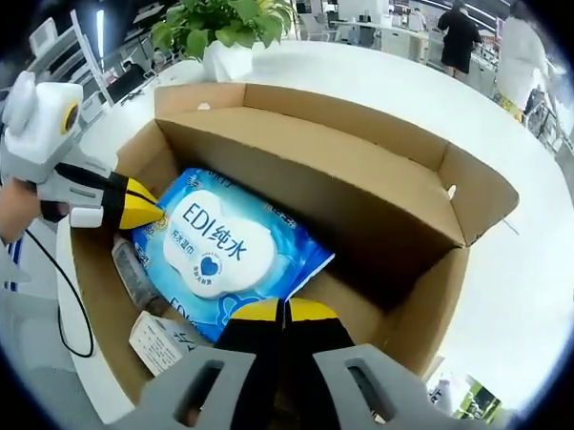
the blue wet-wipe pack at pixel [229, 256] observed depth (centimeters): 13.8
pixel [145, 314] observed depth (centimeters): 9.0
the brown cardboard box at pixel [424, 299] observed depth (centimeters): 7.3
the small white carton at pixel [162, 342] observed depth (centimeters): 7.9
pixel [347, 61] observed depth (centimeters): 44.0
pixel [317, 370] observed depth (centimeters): 5.0
